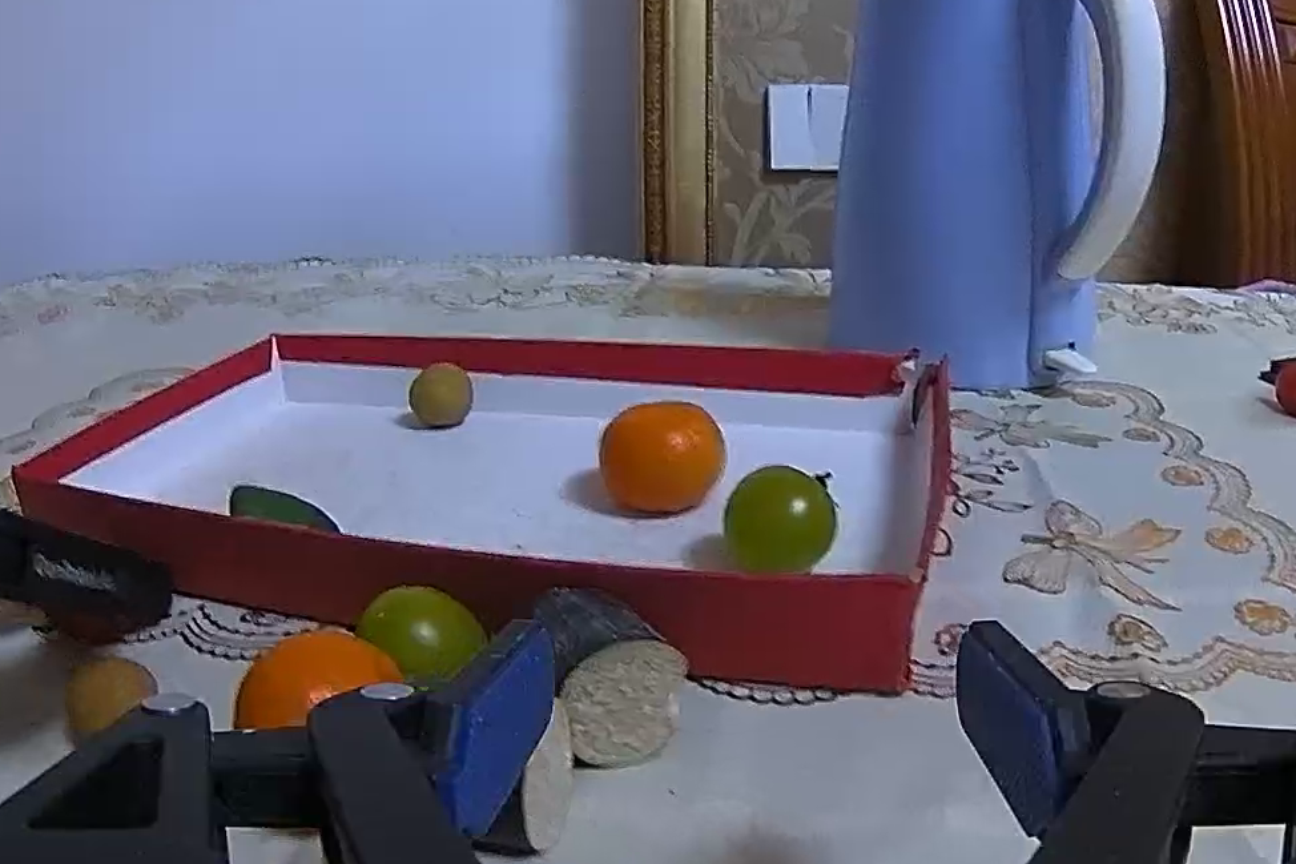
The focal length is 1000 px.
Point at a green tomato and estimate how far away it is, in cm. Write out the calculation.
Pixel: (779, 515)
Opposite edges: (724, 519), (837, 519)
Apparent size = 837 − 724 = 113 px
True size ≈ 3.4 cm
Depth = focal length × true size / apparent size = 1000 × 3.4 / 113 = 30.1 cm
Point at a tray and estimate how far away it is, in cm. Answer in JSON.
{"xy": [490, 510], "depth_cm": 34.9}
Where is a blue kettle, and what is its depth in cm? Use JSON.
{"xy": [978, 203], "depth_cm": 46.9}
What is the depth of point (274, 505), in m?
0.285
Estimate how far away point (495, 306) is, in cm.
64.8
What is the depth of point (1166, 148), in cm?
109.8
